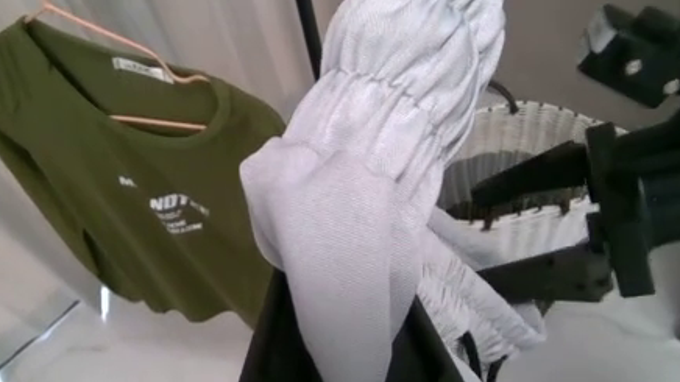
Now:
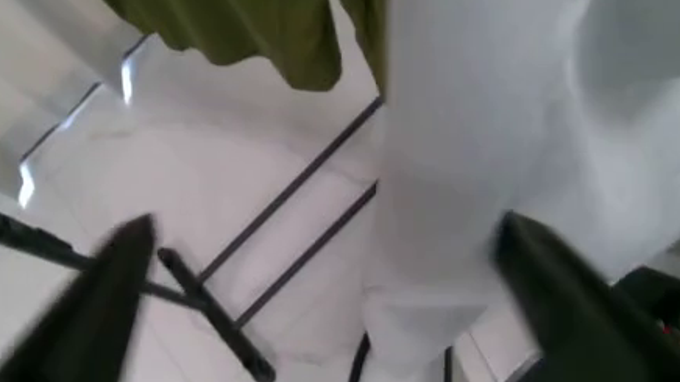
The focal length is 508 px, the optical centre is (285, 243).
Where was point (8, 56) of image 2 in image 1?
[3, 282]
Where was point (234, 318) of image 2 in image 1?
out of view
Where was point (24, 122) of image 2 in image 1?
[5, 336]
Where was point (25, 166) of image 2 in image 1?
out of view
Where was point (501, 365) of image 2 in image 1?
out of view
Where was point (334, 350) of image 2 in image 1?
out of view
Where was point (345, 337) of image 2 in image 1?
out of view
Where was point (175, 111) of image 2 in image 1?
[148, 328]
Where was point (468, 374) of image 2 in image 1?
out of view
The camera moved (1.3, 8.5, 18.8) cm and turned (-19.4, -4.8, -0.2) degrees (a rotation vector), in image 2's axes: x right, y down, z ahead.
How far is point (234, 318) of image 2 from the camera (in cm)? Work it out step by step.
In image 1: out of view, so can't triangulate
Depth by eye ~ 112.5 cm
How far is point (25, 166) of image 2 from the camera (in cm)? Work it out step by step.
In image 1: out of view, so can't triangulate
Depth by eye ~ 145.2 cm
